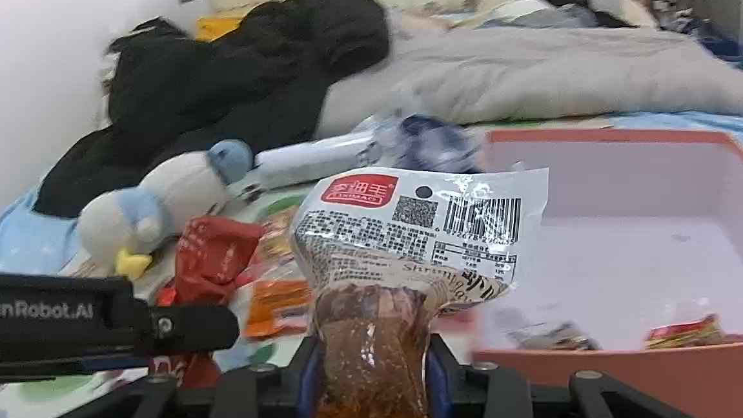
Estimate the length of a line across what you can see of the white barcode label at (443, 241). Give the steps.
Real size ~ 8.6 cm
Edge pixels: (291, 240), (527, 243)
Size in the image = sqrt((527 - 291)**2 + (243 - 240)**2) = 236 px
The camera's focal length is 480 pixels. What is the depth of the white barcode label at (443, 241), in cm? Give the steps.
Distance from the camera = focal length * real size / size in the image = 480 * 8.6 / 236 = 17.5 cm
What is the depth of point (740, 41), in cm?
134.3
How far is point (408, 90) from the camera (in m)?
0.732
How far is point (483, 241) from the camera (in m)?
0.168
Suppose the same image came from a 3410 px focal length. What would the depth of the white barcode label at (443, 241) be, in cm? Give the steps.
Distance from the camera = focal length * real size / size in the image = 3410 * 8.6 / 236 = 124.3 cm
